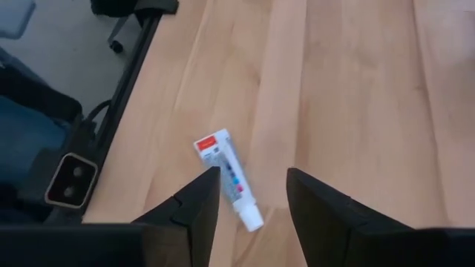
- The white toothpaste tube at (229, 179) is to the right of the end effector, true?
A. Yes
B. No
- B
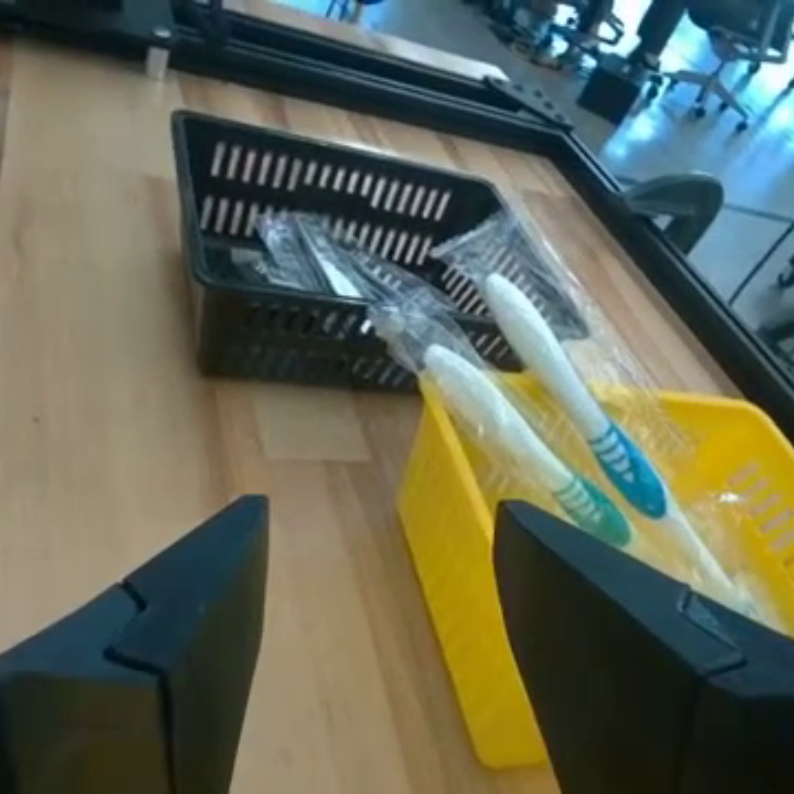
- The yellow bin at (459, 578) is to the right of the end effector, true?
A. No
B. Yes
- B
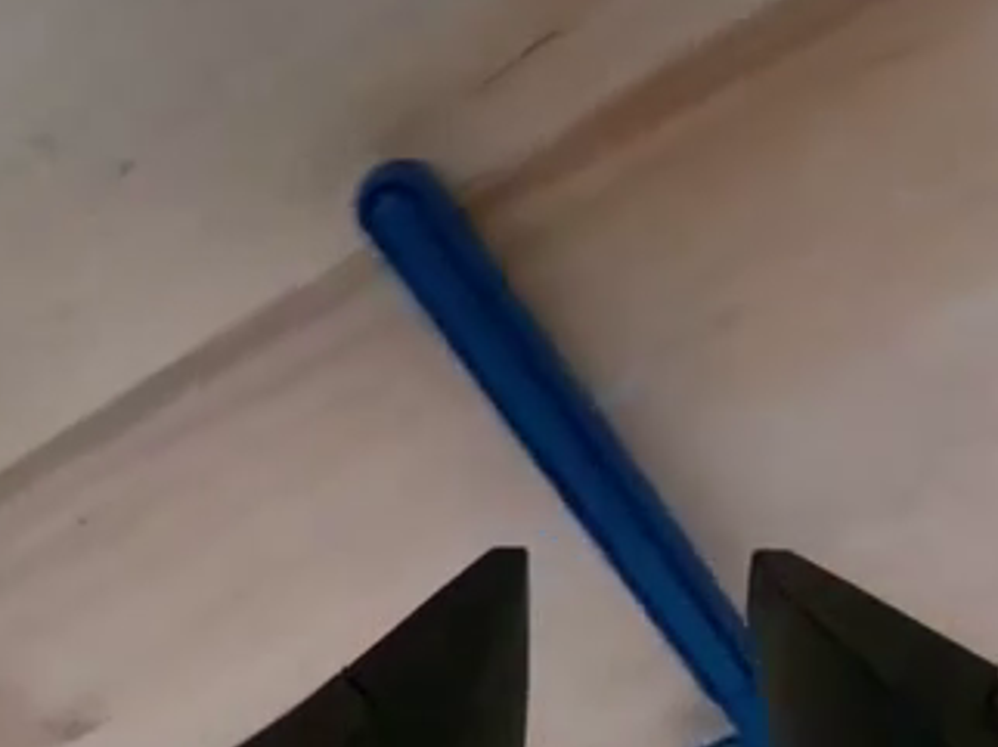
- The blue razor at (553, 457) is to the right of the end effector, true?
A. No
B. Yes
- A
